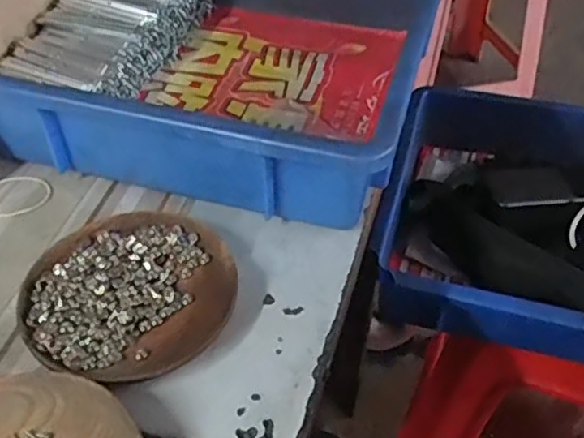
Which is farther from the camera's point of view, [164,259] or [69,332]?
[164,259]

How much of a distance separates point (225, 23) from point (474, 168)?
11.48 inches

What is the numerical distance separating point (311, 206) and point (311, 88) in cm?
15.6

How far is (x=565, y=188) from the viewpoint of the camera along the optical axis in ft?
2.017

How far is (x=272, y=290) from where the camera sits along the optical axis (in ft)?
1.210

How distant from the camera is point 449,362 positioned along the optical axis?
2.245 ft

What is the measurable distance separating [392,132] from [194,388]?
0.175 metres

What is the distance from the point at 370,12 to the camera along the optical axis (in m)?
0.568

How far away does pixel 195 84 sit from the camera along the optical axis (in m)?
0.513

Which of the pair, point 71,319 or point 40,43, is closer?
point 71,319

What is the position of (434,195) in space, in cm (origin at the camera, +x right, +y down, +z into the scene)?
(14.0, -2.4, 61.7)

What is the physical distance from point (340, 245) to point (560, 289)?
24.2cm

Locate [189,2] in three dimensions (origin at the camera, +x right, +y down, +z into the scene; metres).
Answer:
(-0.091, -0.192, 0.557)

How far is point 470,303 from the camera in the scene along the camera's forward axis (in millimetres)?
485

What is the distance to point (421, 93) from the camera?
0.701m

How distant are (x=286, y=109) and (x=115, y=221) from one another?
0.170 meters

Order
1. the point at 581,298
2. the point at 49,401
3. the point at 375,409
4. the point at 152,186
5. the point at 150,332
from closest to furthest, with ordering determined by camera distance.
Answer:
1. the point at 49,401
2. the point at 150,332
3. the point at 152,186
4. the point at 581,298
5. the point at 375,409

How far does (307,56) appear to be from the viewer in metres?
0.542

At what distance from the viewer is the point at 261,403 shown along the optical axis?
1.034 ft

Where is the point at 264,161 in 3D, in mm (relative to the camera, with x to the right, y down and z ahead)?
(-16, -33, 358)

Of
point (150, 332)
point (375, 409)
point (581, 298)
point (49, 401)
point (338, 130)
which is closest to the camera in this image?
point (49, 401)

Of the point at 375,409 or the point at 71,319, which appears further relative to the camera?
the point at 375,409

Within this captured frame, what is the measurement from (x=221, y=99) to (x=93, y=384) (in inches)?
10.62
